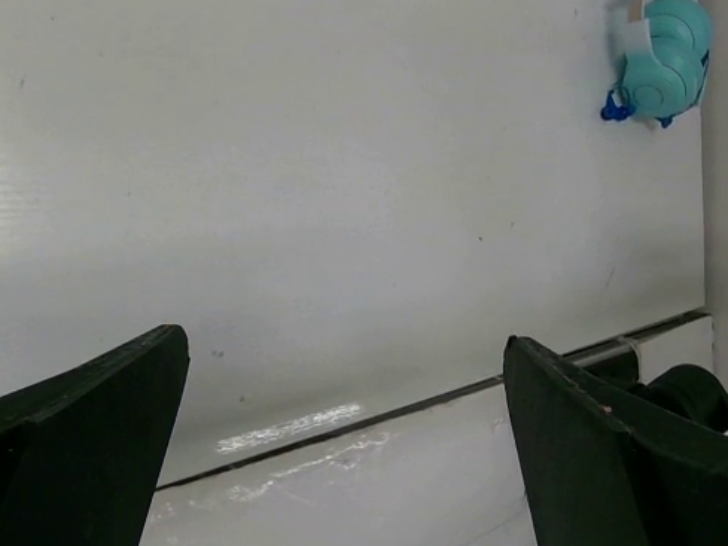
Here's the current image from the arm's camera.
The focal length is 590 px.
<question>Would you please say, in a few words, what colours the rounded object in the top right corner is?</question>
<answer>Teal with dark blue parts</answer>
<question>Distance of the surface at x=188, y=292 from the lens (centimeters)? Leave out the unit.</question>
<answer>40.8</answer>
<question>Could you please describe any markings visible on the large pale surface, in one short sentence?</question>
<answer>The surface has a few small dark specks scattered across it.</answer>
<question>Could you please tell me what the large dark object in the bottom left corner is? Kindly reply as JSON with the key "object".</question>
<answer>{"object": "gripper finger"}</answer>
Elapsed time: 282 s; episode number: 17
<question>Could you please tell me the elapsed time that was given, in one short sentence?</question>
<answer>The elapsed time given is 282 s.</answer>
